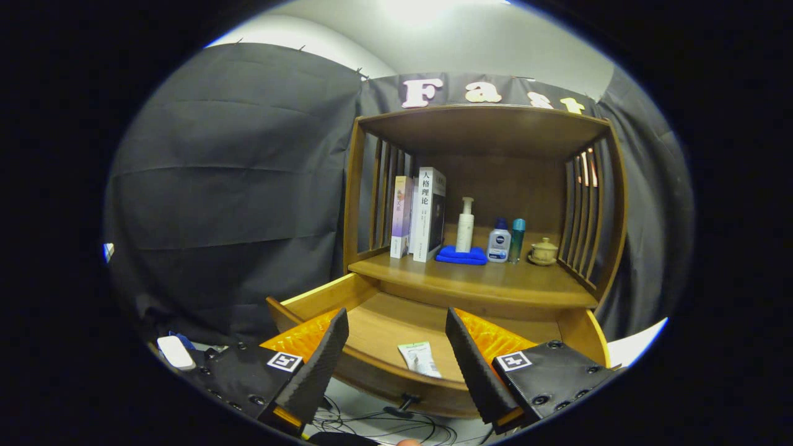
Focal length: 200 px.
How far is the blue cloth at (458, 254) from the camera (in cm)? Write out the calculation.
Actual size: about 12.6 cm
Endpoints: (438, 253), (486, 256)
Apparent size = sqrt((486 - 438)^2 + (256 - 253)^2) = 48 px
Depth = focal length * actual size / apparent size = 200 * 12.6 / 48 = 52.5 cm
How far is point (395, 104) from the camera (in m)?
1.081
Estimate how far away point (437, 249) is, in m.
0.594
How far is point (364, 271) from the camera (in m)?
0.419
